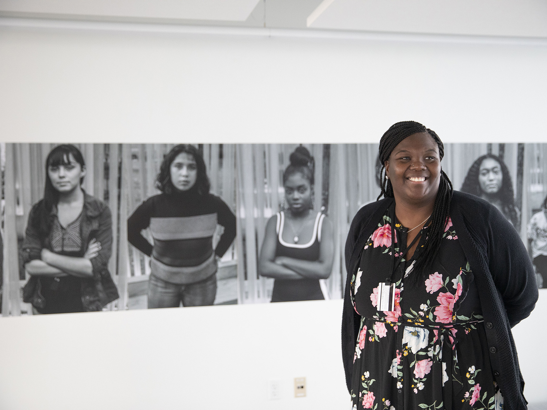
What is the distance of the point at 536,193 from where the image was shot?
3097 mm

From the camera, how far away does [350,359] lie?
1.72m

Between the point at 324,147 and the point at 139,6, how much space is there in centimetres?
129

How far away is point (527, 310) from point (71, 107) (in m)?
2.50

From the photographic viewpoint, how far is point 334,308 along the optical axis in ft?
9.76

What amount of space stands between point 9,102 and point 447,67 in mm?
2644

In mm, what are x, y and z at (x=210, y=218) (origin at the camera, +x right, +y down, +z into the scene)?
(-375, 78, 2845)

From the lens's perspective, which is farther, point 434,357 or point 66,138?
point 66,138

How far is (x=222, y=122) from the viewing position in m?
2.87

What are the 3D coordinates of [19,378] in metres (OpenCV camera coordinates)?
(-1.43, 0.98, 2.72)

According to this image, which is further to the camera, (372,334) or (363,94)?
(363,94)

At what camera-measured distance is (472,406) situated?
1.40 meters

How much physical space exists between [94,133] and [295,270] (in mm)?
1438

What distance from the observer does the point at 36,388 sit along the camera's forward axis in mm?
2733

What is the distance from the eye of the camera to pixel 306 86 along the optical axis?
2.94 metres

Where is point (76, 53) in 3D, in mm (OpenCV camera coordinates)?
(-1129, -870, 2756)

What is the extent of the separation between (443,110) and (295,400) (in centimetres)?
205

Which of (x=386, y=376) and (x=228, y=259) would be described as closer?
(x=386, y=376)

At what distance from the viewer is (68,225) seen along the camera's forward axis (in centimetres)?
274

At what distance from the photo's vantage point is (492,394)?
4.60ft

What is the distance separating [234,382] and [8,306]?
4.45 ft
